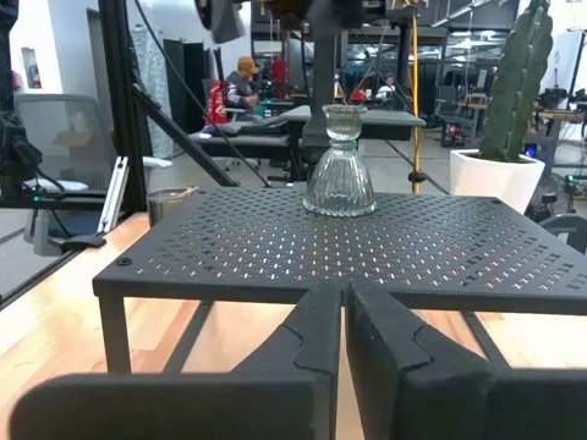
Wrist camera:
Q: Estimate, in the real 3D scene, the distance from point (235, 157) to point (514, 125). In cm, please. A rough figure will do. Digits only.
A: 92
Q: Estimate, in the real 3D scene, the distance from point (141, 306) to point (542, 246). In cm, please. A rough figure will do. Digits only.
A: 41
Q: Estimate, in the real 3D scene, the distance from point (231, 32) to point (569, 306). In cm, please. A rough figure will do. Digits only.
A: 33
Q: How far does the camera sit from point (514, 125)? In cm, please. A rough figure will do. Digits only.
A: 55
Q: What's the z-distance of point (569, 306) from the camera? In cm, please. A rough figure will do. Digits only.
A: 22
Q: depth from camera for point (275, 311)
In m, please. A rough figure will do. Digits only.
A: 0.46
